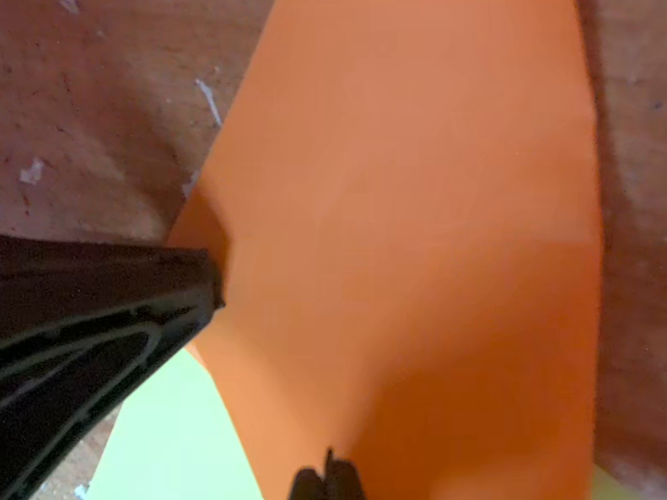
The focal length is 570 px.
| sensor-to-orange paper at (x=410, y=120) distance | 9.8 centimetres. |
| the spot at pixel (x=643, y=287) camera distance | 9.2 centimetres. |
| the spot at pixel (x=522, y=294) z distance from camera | 9.8 centimetres. |
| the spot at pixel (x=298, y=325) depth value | 12.2 centimetres. |
